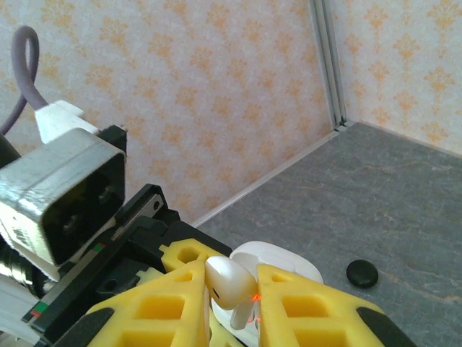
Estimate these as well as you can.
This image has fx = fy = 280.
which one is shorter in length in real life, the small round black puck or the white earbud? Format: JSON Answer: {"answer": "white earbud"}
In this photo, with respect to the white earbud, does the small round black puck appear left or right? Format: JSON Answer: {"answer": "right"}
The small round black puck is where the white earbud needs to go. Does it have to move closer to the camera or farther from the camera? Format: JSON Answer: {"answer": "farther"}
